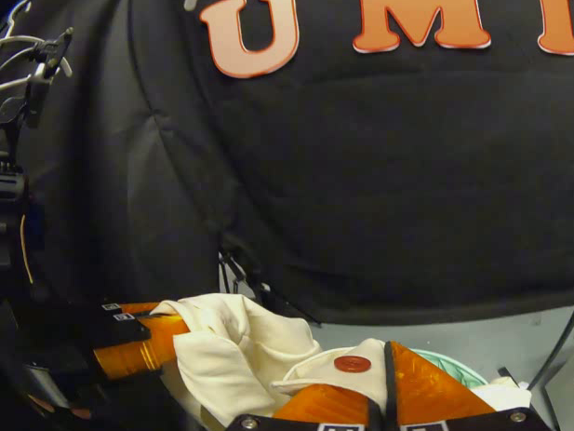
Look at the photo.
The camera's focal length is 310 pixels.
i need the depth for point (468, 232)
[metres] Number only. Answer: 0.816
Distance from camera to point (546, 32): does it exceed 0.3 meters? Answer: Yes.
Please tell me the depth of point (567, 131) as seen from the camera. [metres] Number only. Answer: 0.553
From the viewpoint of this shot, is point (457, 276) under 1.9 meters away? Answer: Yes.
